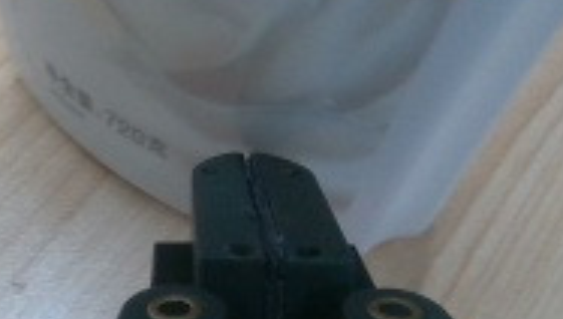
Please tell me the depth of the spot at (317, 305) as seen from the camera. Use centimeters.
The camera sees the spot at (317, 305) at a depth of 8.4 cm.
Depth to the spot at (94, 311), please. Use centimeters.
The distance between the lens and the spot at (94, 311) is 12.2 cm.
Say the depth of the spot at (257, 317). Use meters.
Measured from the camera, the spot at (257, 317) is 0.083 m away.
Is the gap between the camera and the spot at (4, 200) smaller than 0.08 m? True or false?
False
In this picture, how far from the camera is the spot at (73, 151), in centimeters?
Measured from the camera, the spot at (73, 151) is 13.8 cm away.
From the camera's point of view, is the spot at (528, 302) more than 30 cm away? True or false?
False
